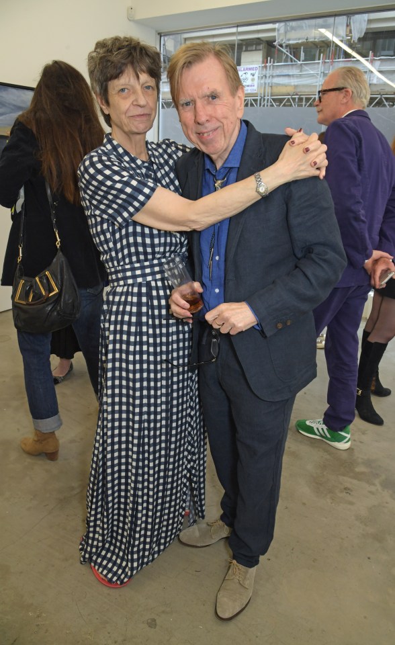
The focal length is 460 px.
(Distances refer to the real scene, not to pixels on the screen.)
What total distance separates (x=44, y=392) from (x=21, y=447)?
423 mm

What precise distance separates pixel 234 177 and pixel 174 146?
1.32 feet

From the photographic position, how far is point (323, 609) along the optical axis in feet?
5.32

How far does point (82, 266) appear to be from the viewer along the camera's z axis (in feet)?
6.86

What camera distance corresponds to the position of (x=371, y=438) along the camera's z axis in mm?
2688

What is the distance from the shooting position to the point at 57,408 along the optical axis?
2355mm

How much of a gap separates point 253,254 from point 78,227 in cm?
104

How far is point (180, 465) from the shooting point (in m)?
1.70

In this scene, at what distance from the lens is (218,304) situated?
1.40m

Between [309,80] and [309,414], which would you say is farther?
[309,80]

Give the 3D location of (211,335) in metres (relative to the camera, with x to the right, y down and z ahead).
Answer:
(0.05, 0.04, 1.49)

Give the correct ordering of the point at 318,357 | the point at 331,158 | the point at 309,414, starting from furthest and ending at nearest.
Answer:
the point at 318,357
the point at 309,414
the point at 331,158

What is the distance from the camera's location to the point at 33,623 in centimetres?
154

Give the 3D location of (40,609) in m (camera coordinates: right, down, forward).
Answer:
(-0.54, 0.99, 1.59)

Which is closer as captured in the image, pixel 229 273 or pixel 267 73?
pixel 229 273

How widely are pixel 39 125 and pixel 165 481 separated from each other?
4.90 feet

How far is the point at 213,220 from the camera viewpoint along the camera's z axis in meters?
1.29

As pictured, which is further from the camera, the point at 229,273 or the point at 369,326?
the point at 369,326

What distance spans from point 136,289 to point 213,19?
476 centimetres

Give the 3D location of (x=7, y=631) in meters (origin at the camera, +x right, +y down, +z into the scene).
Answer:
(-0.62, 1.02, 1.51)

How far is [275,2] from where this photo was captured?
433 centimetres

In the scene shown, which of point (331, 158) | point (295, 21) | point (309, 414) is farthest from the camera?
point (295, 21)

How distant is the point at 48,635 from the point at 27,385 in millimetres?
1106
